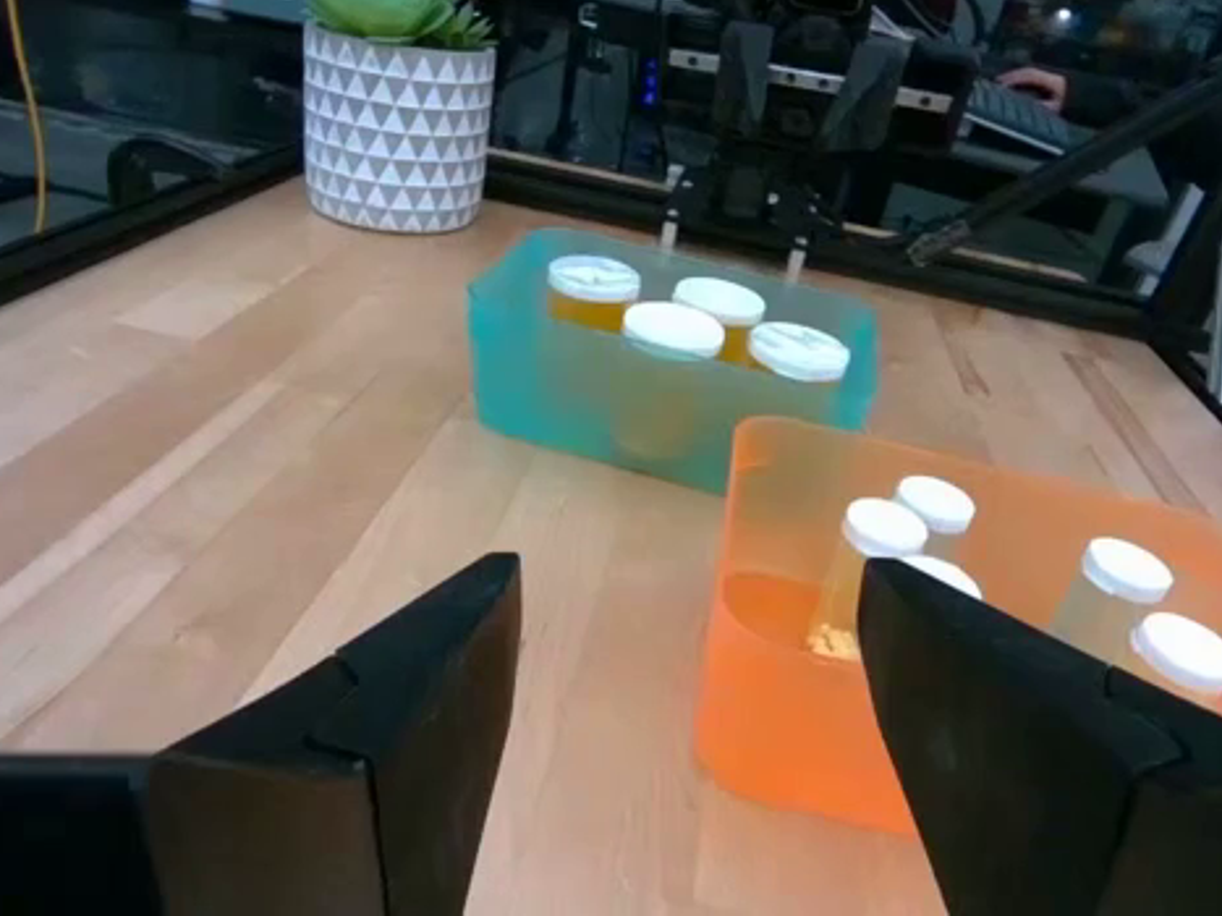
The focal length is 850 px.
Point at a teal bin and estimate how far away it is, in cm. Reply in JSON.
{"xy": [576, 393], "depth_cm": 37.9}
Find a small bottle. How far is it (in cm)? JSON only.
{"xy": [1123, 579], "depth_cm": 27.0}
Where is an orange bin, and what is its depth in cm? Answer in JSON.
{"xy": [794, 749], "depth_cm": 23.5}
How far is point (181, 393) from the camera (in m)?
0.387
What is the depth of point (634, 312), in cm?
37.8
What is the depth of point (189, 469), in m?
0.340
